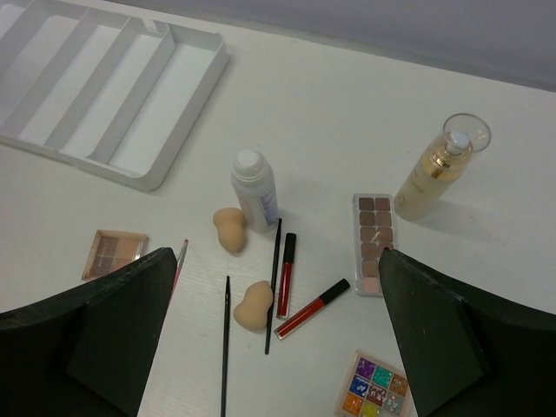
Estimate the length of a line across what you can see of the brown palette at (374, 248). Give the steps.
Actual size ≈ 12.8 cm
Opposite edges: (373, 195), (376, 296)
Size in pixels = √((376 − 373)² + (296 − 195)²) = 101 px
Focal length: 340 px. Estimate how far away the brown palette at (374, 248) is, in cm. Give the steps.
Distance from the camera = focal length × actual size / size in pixels = 340 × 12.8 / 101 = 43.1 cm
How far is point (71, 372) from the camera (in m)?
0.076
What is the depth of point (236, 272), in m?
0.421
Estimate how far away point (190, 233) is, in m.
0.443
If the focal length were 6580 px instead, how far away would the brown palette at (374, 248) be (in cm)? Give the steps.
Distance from the camera = focal length × actual size / size in pixels = 6580 × 12.8 / 101 = 833.9 cm
